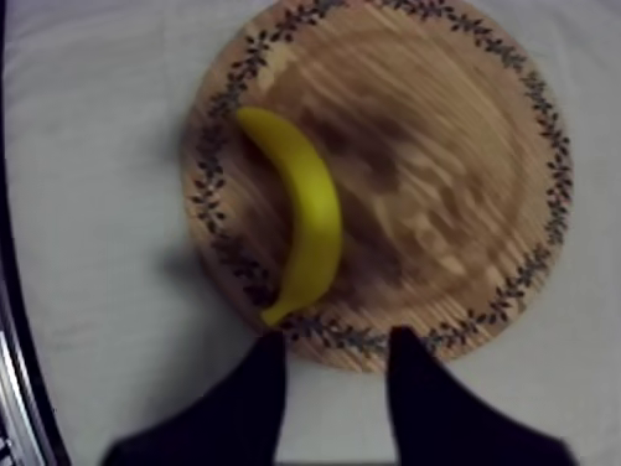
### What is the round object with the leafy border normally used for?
It is normally used for serving or holding food.

### For this image, is the camera closer to the spot at pixel (x=604, y=439) or not, when compared with the spot at pixel (x=306, y=171)? (yes/no)
No

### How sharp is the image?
Slightly blurry

### Can you tell how far the banana located at (x=303, y=228) is from the camera? Round it.
31 centimetres

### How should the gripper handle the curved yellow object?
Grip it gently around the middle, with the fingers closing across its narrow width.

### From the camera, how far is the spot at pixel (x=185, y=373)? Round it.
33 centimetres

